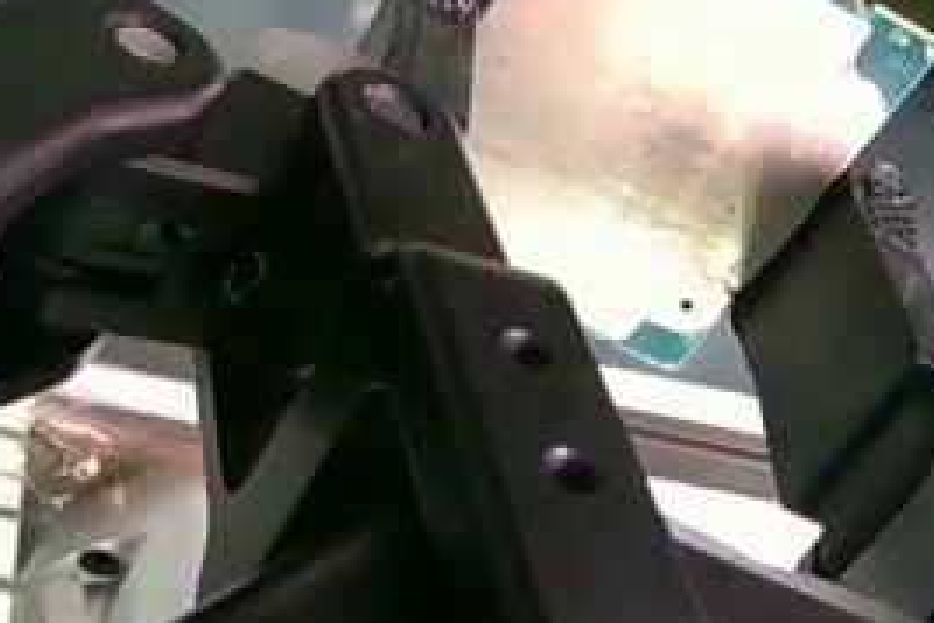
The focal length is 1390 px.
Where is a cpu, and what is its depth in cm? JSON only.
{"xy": [666, 145], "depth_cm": 15.0}
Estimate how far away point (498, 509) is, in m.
0.075
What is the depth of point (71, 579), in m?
0.440
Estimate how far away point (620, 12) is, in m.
0.144
